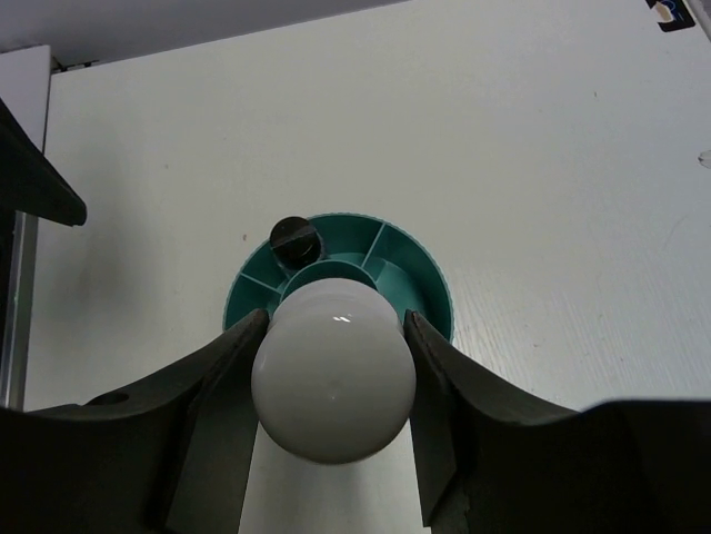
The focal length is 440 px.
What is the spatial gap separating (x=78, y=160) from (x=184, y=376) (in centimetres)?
46.8

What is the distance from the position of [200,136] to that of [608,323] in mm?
423

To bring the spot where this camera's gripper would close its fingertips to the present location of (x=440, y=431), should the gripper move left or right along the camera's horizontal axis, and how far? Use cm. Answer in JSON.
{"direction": "right", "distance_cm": 2.3}

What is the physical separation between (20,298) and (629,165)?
22.81 inches

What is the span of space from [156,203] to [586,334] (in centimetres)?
41.1

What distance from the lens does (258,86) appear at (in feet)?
1.526

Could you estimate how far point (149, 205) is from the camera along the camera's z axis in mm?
428

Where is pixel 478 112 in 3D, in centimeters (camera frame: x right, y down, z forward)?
(12.1, -15.9, 43.0)

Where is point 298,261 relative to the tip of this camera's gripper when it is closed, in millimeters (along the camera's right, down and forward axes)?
(-30, -24, 127)

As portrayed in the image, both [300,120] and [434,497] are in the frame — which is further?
[300,120]

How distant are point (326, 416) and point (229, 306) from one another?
20.9 centimetres

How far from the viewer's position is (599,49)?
0.442 meters

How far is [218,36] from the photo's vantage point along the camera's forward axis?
531 millimetres

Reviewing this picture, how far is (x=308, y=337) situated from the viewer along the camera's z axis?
0.099m

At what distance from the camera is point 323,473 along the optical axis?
0.336 m

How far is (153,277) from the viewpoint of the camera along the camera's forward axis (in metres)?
0.402

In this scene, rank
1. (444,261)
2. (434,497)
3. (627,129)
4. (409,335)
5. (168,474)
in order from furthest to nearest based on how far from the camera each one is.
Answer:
1. (627,129)
2. (444,261)
3. (409,335)
4. (434,497)
5. (168,474)

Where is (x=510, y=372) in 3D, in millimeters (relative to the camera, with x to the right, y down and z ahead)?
(124, 79, 349)

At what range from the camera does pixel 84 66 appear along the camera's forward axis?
521mm

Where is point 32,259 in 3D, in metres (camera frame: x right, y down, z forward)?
(-0.315, -0.014, 0.419)

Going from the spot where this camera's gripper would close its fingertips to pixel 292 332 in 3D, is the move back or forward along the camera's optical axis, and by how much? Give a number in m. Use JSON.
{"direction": "back", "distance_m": 0.050}

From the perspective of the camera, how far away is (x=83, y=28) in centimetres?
50.2

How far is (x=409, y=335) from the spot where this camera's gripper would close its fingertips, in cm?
3.1

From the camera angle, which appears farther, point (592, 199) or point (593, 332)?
point (592, 199)

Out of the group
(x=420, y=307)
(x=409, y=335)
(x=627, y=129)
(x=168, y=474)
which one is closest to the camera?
(x=168, y=474)

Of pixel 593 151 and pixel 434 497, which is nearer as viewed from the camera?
pixel 434 497

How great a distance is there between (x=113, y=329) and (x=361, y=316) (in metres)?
0.363
